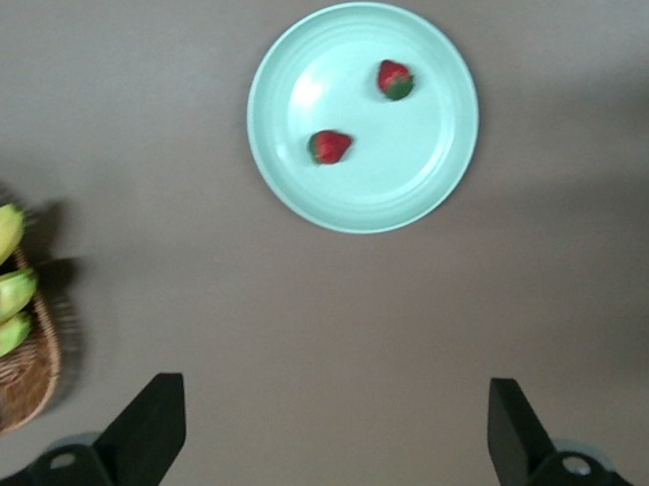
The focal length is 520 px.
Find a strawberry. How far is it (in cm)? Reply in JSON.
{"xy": [394, 75], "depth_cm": 43.3}
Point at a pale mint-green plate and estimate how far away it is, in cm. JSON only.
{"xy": [409, 158], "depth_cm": 47.3}
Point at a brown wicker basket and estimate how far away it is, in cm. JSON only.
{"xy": [8, 391], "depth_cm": 53.6}
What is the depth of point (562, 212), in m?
0.491
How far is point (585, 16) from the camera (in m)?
0.448
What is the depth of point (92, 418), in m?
0.559
